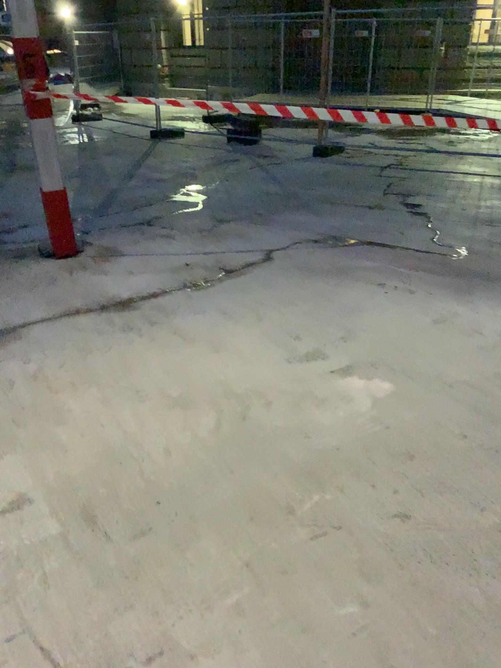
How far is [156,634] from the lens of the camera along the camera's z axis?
1.52 m

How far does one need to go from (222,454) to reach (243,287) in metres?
1.81

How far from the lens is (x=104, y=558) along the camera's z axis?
1756 mm

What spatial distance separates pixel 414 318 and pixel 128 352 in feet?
5.63

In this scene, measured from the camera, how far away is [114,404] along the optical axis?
8.34ft

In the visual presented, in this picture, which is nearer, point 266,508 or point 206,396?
point 266,508

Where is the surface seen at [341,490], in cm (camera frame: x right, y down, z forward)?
(34, 60, 203)

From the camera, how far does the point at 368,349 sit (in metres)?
3.01

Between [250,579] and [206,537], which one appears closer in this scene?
[250,579]

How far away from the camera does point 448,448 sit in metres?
2.24

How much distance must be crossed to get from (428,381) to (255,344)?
934 millimetres

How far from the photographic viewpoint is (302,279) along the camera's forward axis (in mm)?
3992

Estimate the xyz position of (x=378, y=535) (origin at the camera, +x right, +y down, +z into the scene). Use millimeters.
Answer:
(428, 691, 1839)

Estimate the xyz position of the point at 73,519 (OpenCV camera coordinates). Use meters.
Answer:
(-0.61, 0.66, 1.90)

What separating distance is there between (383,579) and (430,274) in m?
2.82

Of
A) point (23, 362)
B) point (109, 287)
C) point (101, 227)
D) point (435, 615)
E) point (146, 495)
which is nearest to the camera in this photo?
point (435, 615)

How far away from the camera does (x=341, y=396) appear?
2.61 meters

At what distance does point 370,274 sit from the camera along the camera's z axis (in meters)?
4.07

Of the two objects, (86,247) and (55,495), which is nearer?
(55,495)

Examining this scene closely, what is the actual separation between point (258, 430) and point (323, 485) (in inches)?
16.6

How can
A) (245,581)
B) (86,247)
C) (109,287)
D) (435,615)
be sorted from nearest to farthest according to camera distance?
1. (435,615)
2. (245,581)
3. (109,287)
4. (86,247)

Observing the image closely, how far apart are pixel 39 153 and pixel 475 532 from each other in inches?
145

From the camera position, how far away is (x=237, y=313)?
346cm
